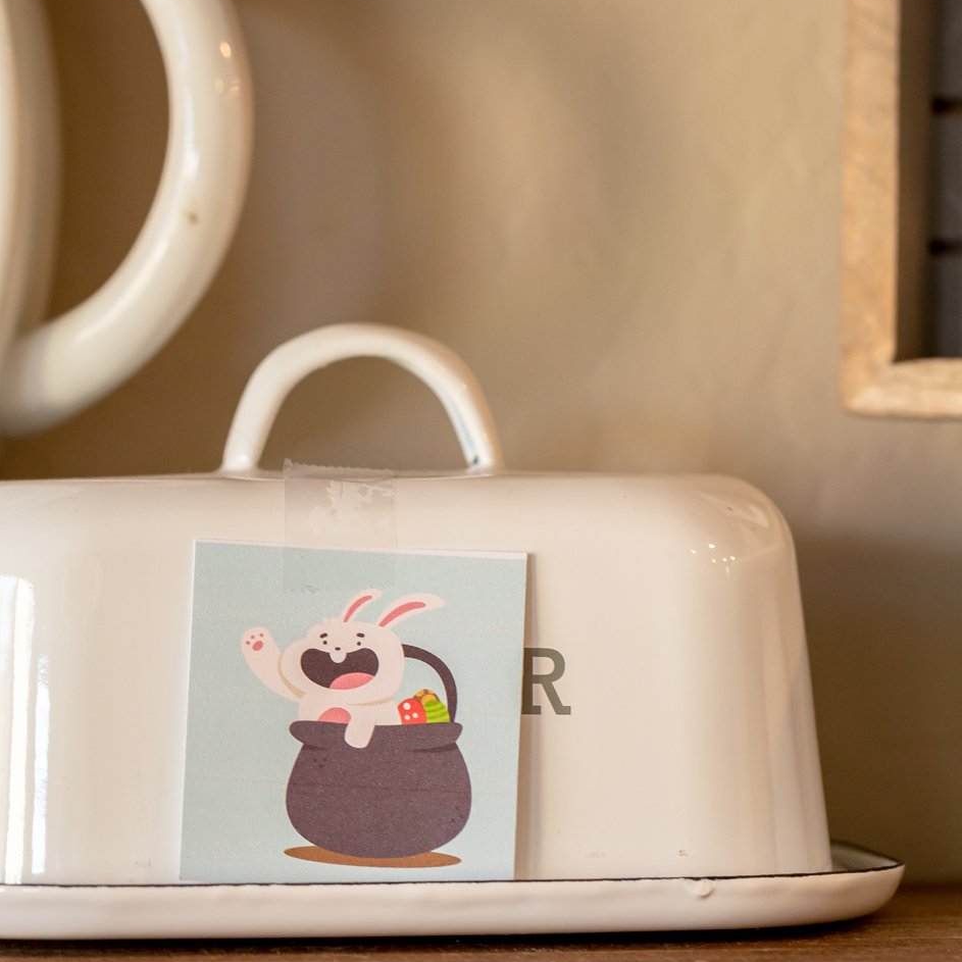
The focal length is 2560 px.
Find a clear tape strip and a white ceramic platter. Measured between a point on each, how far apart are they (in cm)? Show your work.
Clear tape strip: at (337, 517), depth: about 50.8 cm
White ceramic platter: at (364, 905), depth: about 48.8 cm
Difference in the image plane: about 7.2 cm
Depth difference = 50.8 - 48.8 = 2.0 cm
Total distance = sqrt(difference in the image plane^2 + depth difference^2) = sqrt(7.2^2 + 2.0^2) = 7.5 cm
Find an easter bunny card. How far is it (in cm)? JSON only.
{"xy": [353, 714], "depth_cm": 49.8}
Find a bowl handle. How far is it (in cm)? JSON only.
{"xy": [190, 154], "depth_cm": 56.0}
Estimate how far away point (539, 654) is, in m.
0.502
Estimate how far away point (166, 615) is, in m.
0.500
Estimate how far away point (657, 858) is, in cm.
49.5
